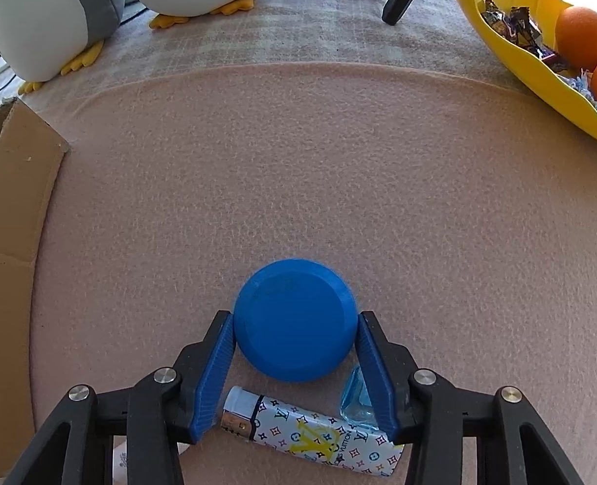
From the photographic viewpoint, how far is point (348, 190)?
151 millimetres

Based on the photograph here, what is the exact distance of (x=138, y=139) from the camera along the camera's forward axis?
0.174 m

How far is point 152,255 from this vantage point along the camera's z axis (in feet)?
0.491

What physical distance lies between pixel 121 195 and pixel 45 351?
0.389 feet

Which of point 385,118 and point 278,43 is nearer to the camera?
point 385,118

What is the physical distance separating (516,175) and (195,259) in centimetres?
19.2

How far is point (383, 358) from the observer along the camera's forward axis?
3.29 inches

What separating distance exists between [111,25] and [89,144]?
15.7 cm

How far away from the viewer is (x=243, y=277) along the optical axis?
143 mm

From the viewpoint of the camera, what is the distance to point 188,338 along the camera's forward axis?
0.136 meters

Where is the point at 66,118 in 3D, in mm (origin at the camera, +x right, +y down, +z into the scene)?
(-206, -111, 194)

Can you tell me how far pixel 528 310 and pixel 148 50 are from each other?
343 mm

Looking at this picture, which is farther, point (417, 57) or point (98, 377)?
point (417, 57)

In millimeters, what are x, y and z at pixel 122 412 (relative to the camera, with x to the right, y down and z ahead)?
(-47, 45, 61)

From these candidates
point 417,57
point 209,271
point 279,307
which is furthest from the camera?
point 417,57

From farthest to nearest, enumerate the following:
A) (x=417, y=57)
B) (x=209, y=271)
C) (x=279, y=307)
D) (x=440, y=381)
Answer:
(x=417, y=57)
(x=209, y=271)
(x=279, y=307)
(x=440, y=381)

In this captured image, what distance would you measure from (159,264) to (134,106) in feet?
0.416

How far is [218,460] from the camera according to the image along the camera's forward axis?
0.117m

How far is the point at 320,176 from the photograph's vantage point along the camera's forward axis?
0.155 m

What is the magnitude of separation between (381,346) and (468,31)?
27.4cm

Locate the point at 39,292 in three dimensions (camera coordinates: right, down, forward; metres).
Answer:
(-0.176, 0.035, 0.149)

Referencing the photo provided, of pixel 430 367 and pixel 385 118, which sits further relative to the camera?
pixel 385 118

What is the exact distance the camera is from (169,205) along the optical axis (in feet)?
0.515
